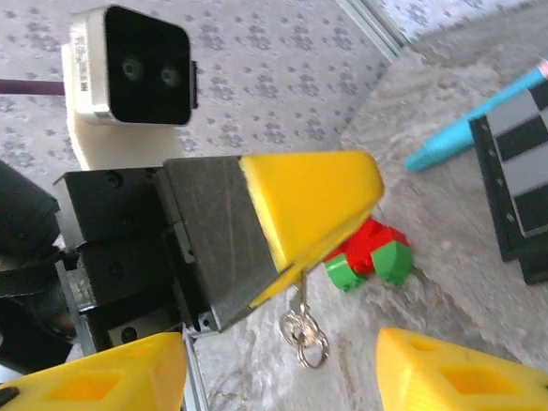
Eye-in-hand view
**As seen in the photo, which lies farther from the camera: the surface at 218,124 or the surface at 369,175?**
the surface at 218,124

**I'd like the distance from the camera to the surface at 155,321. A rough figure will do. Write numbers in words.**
thirteen centimetres

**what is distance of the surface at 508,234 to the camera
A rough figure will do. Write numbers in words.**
twenty-eight centimetres

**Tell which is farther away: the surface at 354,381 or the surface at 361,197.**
the surface at 354,381

